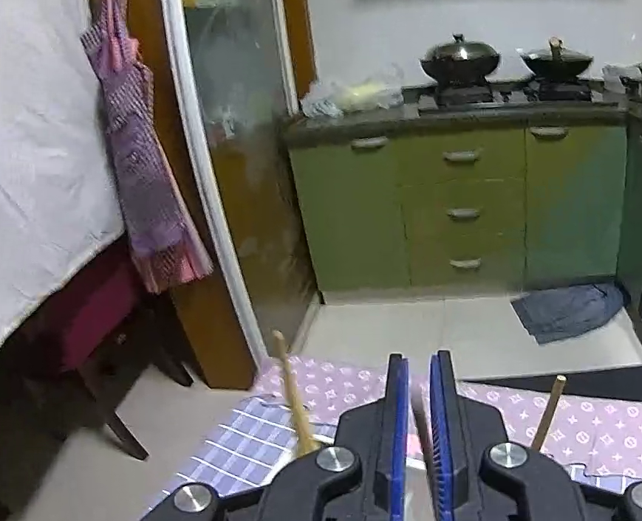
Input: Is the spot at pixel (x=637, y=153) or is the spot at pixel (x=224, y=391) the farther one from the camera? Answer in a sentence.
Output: The spot at pixel (x=224, y=391) lies farther out.
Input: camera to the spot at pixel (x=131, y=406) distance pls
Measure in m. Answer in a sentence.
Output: The depth is 1.67 m.
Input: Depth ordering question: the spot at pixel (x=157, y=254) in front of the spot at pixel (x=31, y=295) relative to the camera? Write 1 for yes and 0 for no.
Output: 0
